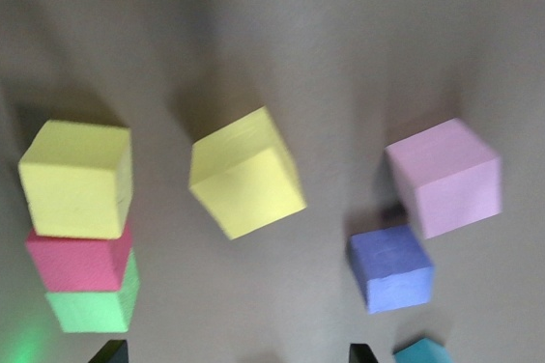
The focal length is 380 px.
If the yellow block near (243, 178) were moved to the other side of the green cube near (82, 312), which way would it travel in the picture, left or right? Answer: left
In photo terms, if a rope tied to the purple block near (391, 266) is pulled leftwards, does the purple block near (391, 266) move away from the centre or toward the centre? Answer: toward the centre
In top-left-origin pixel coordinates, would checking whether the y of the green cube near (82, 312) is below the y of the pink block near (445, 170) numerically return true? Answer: no
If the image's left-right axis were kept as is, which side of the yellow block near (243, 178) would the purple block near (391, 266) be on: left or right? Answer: right
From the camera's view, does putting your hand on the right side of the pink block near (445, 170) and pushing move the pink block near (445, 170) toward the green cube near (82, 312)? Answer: yes
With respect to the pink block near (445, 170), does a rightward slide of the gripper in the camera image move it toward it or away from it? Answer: toward it
